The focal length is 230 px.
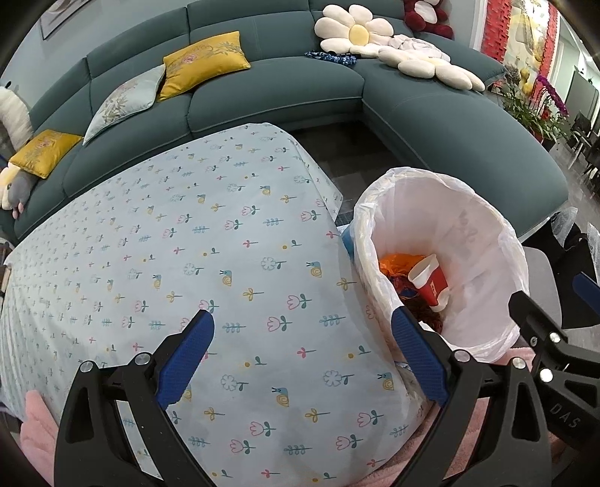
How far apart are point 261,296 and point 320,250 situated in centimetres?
8.1

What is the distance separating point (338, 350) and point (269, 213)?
7.15 inches

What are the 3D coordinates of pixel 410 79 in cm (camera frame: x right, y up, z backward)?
(41.8, 62.4, -64.1)

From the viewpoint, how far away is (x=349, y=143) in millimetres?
1070

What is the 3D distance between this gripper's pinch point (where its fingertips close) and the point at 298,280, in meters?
0.11

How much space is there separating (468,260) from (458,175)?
0.27 metres

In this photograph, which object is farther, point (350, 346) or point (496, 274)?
point (496, 274)

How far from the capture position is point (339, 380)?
0.595 ft

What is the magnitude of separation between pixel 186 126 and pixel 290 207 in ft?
2.23

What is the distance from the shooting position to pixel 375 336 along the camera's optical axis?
0.20 m

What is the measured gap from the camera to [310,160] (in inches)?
18.61

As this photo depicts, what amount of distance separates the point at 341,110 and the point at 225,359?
924 millimetres

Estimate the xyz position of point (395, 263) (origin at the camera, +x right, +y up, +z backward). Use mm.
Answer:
(170, -36, -391)

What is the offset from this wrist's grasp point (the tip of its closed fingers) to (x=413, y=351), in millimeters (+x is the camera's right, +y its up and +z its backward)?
(49, -12, 46)

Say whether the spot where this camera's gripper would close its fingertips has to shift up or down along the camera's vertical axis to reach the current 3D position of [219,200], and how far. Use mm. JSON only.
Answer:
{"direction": "up", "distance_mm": 95}

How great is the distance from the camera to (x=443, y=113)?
510 millimetres

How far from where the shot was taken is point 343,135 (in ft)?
3.62

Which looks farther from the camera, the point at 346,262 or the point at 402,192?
the point at 402,192

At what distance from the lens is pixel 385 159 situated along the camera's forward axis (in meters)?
1.00

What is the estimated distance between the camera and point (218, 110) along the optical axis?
2.233 ft

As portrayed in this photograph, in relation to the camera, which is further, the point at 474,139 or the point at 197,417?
the point at 474,139

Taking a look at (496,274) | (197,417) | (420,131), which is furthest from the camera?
(420,131)

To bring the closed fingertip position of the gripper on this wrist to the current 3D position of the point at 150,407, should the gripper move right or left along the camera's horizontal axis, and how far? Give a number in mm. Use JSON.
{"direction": "left", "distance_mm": 43}

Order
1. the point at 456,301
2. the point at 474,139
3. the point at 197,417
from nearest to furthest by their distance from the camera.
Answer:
the point at 197,417 < the point at 456,301 < the point at 474,139

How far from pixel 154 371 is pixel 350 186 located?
93.9 centimetres

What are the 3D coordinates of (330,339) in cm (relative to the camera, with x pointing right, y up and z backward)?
(2.8, -9.0, -20.3)

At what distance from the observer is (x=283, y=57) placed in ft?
3.07
